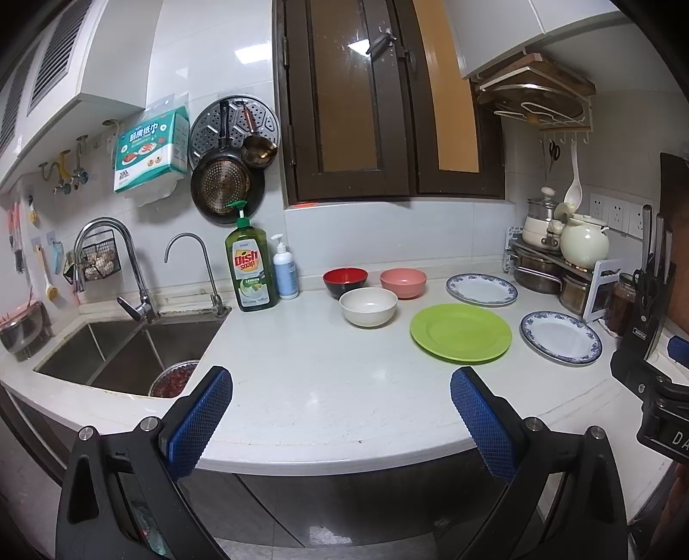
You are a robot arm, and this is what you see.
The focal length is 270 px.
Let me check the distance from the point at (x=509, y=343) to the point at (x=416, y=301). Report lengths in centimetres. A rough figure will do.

Approx. 27 cm.

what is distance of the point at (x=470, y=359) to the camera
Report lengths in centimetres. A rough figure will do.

Approx. 40 cm.

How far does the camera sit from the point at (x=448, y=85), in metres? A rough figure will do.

Approx. 0.61 m.

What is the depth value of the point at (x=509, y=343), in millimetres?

Approx. 412 mm.

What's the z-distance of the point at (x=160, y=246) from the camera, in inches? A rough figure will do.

Approx. 27 in.

